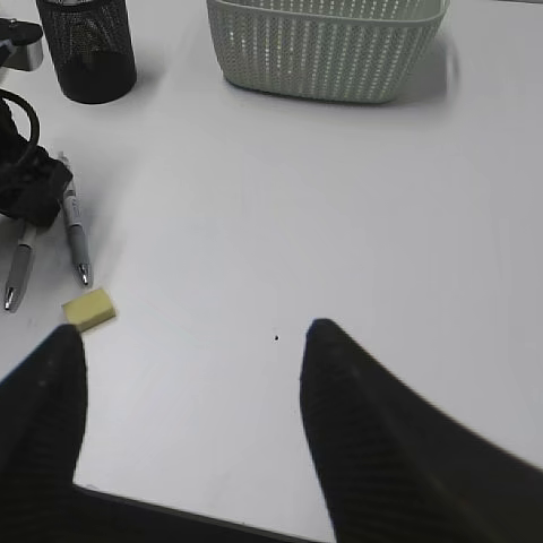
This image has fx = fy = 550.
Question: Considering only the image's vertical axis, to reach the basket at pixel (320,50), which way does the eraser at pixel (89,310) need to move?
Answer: up

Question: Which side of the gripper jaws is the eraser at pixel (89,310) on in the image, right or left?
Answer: left

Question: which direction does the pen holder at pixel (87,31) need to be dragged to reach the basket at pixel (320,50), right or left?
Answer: right

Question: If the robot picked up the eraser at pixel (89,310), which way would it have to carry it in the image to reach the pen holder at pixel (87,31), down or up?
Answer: up

